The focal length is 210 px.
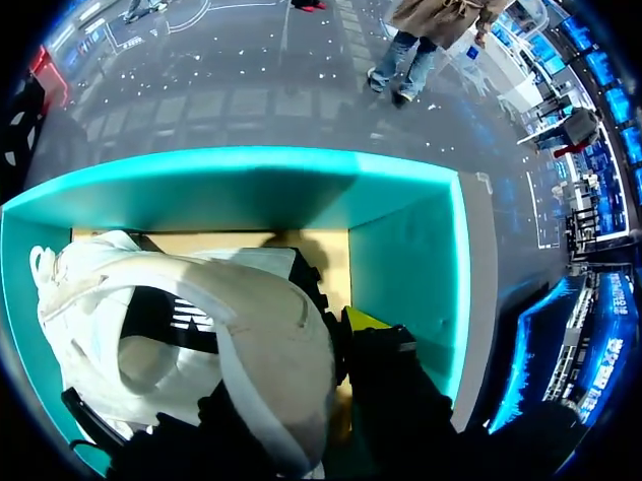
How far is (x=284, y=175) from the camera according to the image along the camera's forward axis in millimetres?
71

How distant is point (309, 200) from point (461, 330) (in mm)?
96

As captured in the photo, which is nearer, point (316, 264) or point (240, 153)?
point (240, 153)

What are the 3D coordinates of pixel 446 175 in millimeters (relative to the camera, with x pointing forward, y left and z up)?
(79, -55, 28)

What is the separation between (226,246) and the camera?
0.181 meters

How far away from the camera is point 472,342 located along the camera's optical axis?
0.833 feet

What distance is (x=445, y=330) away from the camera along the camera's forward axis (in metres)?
0.083

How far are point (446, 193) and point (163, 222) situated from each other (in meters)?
0.184

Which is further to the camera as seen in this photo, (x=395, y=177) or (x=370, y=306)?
(x=370, y=306)

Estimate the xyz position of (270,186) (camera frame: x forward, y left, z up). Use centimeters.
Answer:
(8.1, 2.0, 2.1)

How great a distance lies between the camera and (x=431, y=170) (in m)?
0.078

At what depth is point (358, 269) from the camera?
189 mm

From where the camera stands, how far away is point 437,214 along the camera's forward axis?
9.0 cm

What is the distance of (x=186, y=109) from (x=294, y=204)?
22.1 centimetres

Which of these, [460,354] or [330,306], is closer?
[460,354]

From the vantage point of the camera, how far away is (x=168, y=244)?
168 mm

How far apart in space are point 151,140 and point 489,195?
20.16 inches

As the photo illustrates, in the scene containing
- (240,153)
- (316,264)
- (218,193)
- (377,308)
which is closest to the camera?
(240,153)

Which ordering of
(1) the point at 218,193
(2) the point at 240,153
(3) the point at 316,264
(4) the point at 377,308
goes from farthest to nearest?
(3) the point at 316,264 → (4) the point at 377,308 → (1) the point at 218,193 → (2) the point at 240,153

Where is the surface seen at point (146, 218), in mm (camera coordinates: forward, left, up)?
(115, 123, 14)

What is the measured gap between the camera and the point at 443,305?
0.086 metres

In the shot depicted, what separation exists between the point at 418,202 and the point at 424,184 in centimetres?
2.5
